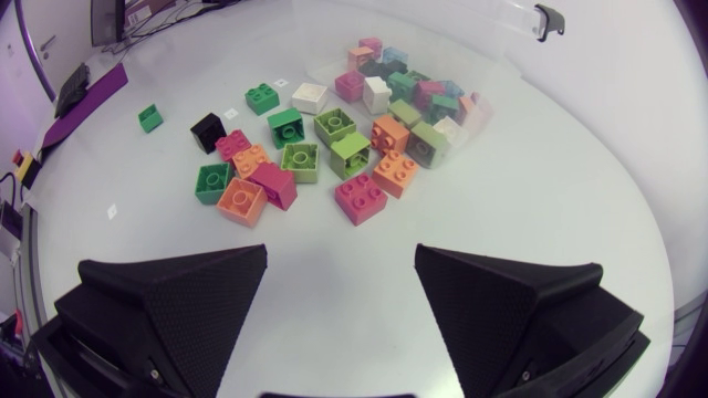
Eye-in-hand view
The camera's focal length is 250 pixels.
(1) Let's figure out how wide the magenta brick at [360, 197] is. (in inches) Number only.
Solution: 1.3
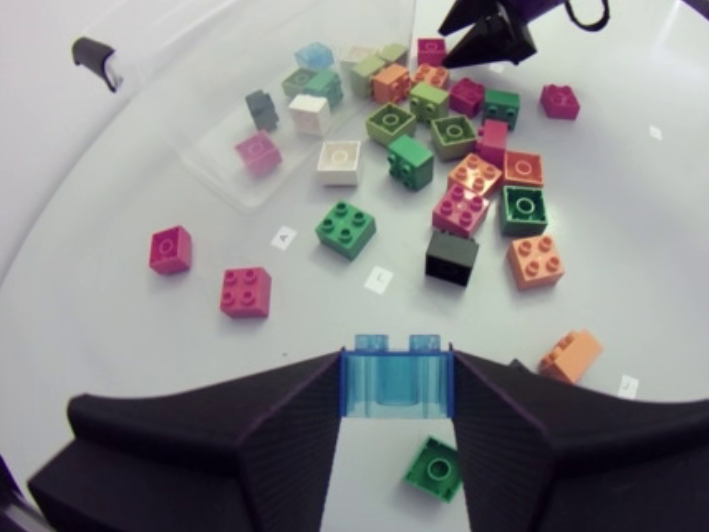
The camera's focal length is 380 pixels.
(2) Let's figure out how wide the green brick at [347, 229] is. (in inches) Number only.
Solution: 1.4
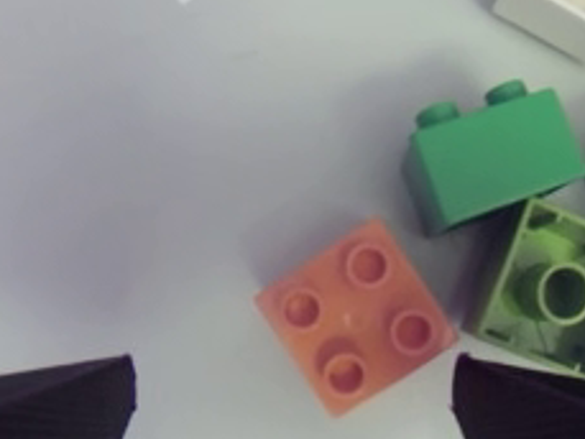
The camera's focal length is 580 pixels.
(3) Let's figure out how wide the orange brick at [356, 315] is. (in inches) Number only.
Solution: 1.2
